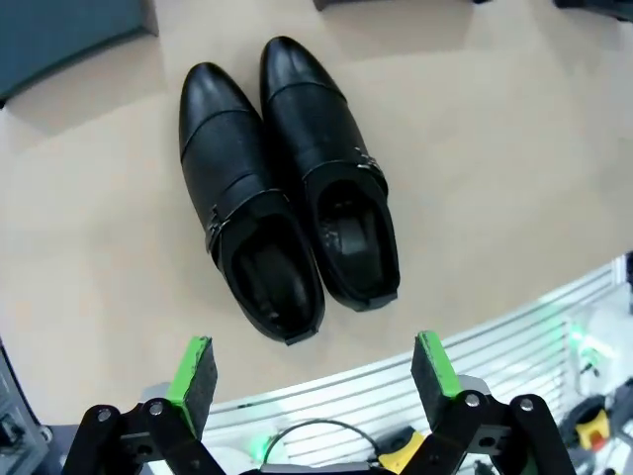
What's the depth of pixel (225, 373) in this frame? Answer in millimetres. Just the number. 358
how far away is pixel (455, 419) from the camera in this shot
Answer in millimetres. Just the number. 87
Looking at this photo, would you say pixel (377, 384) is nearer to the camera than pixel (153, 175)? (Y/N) N
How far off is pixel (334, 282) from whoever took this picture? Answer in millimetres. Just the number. 280
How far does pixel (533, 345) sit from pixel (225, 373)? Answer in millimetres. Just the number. 554
